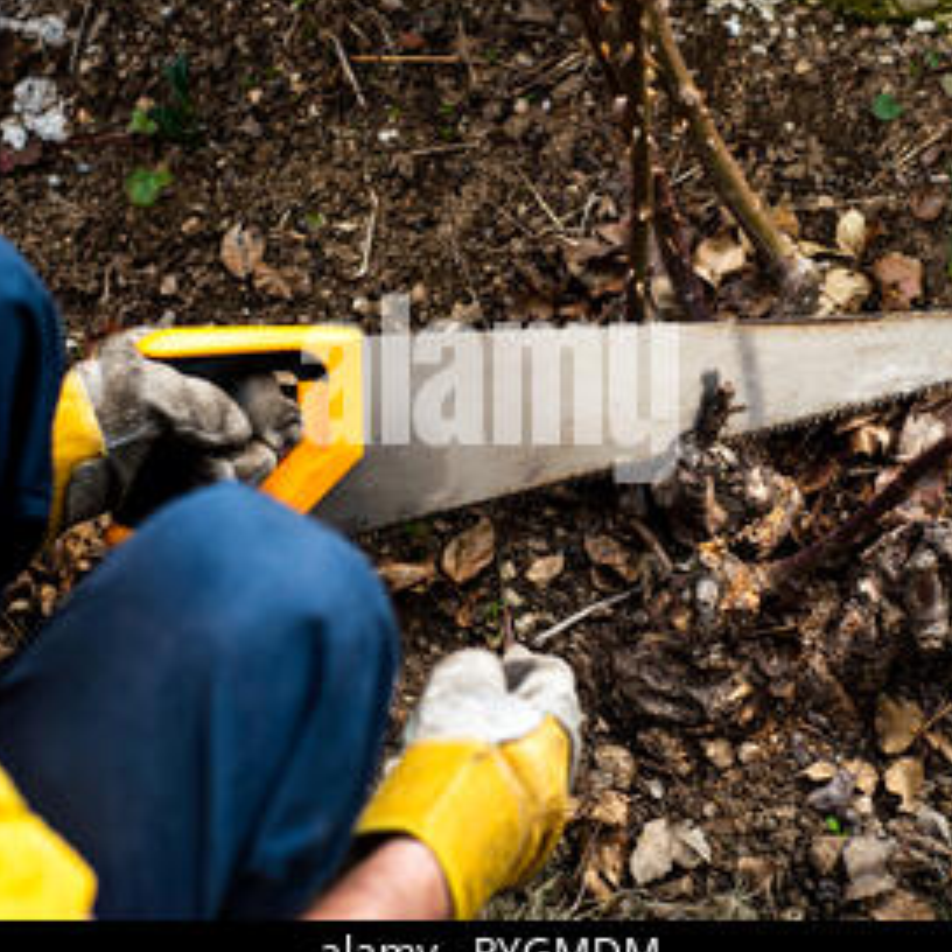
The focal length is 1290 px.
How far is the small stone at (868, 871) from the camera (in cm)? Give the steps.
Edge pixels: (868, 834), (868, 899)
True size ~ 10.5 cm
Size in pixels = 899 - 834 = 65 px
Depth = focal length * true size / size in pixels = 1290 * 10.5 / 65 = 208.4 cm
